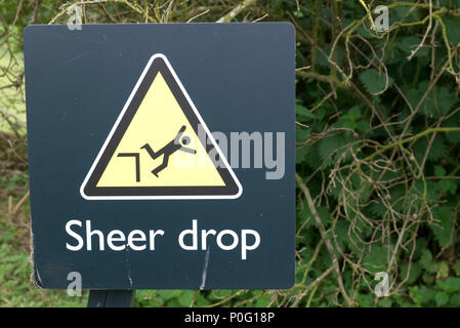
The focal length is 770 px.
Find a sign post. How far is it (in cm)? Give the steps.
Location: (161, 156)
Edges: (124, 25), (198, 287)
Size in pixels = √((198 − 124)² + (287 − 25)²) = 272 px
Actual size ≈ 30.0 cm
Depth = focal length × actual size / size in pixels = 770 × 30.0 / 272 = 84.9 cm
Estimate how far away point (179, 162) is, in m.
0.847
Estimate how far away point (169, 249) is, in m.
0.860
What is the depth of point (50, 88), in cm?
85.1
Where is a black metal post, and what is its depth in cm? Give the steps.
Location: (111, 298)
Edges: (88, 299), (133, 297)
Size in pixels = √((133 − 88)² + (299 − 297)²) = 45 px
Actual size ≈ 5.1 cm
Depth = focal length × actual size / size in pixels = 770 × 5.1 / 45 = 87.3 cm
